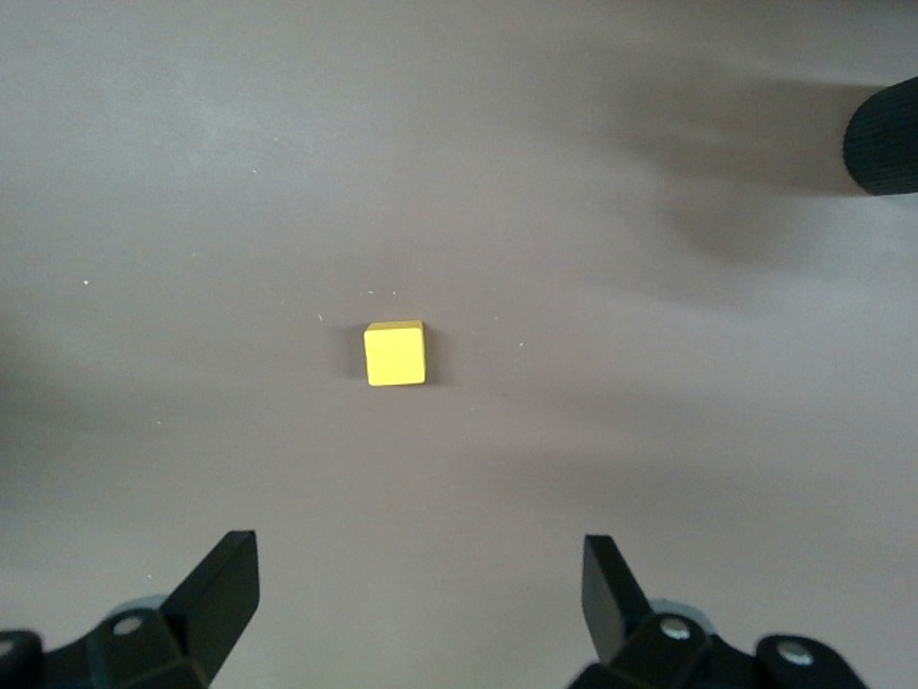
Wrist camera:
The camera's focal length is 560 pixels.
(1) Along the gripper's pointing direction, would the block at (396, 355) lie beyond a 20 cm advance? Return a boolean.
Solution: True
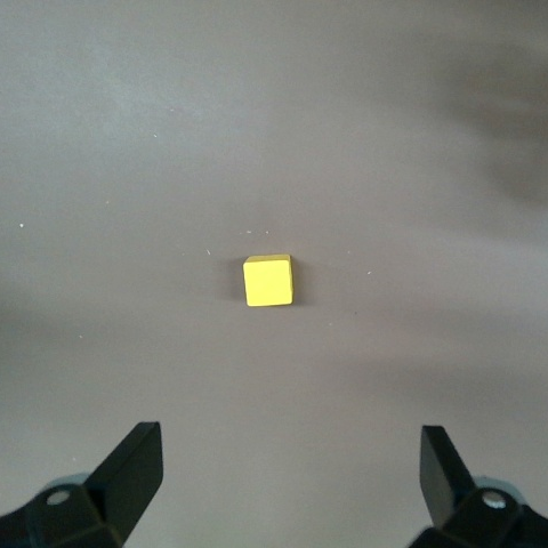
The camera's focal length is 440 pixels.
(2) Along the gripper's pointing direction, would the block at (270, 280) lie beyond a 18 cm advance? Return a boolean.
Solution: True
